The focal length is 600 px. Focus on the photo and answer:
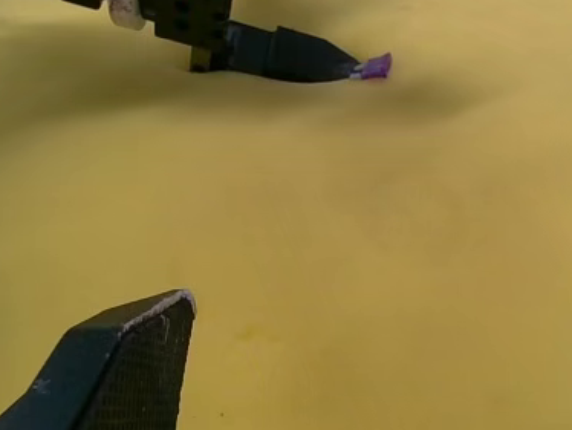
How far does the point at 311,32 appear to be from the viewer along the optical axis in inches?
12.22

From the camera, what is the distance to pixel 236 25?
28.3 centimetres

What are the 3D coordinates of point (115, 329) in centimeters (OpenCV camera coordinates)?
(-2.1, 1.4, 7.7)

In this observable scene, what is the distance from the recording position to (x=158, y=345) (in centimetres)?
8.8

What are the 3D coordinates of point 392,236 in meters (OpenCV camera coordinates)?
(0.039, 0.008, 0.216)

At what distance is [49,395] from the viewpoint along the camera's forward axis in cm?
6.6

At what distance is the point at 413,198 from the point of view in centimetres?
23.0

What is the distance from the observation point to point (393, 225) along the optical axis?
220 mm

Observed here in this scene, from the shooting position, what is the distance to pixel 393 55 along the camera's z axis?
0.979 feet

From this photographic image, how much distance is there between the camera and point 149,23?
308 millimetres

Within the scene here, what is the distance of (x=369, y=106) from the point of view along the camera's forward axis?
270mm

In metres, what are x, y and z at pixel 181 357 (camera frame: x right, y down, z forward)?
(-0.017, 0.024, 0.101)
